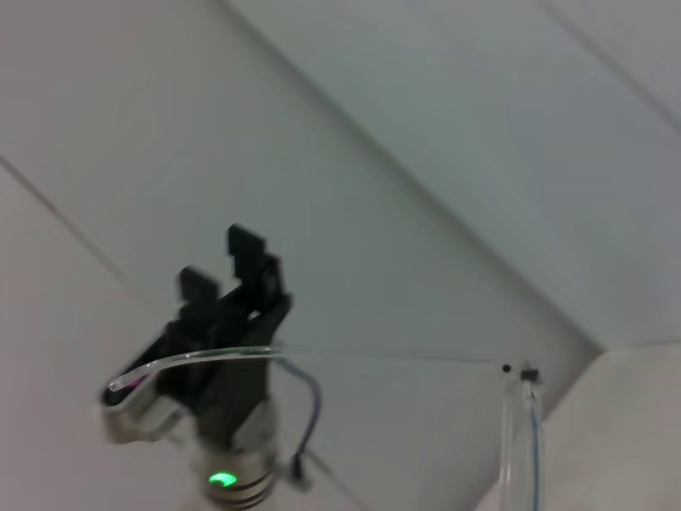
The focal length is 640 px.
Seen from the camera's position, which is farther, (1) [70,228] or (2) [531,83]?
(1) [70,228]

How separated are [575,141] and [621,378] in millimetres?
320

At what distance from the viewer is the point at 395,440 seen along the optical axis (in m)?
0.821

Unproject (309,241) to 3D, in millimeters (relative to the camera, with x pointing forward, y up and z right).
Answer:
(840, 21, -50)

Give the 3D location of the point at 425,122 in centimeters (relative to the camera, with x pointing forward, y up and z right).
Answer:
(73.2, 15.2, 8.8)

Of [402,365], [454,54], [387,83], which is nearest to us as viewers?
[454,54]

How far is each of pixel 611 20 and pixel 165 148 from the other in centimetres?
55.6

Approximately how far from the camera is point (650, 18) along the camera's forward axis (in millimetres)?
462

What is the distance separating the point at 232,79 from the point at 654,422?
2.103 ft

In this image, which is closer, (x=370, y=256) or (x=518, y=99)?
(x=518, y=99)

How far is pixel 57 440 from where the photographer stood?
0.772 metres

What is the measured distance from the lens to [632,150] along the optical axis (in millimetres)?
555

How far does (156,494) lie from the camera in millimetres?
778

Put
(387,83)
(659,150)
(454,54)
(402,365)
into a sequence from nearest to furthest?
(659,150) < (454,54) < (387,83) < (402,365)

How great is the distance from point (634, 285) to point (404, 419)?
32.1cm

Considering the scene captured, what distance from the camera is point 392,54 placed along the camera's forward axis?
0.683 metres

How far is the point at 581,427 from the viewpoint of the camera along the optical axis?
746 millimetres

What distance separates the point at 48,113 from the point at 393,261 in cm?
47.7

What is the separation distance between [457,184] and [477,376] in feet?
0.834

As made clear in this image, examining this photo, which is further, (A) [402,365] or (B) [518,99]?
(A) [402,365]

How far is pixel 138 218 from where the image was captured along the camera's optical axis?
817mm

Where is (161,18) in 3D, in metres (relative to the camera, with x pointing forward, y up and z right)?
(0.856, 0.314, -0.245)

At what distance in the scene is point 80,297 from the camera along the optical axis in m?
0.796
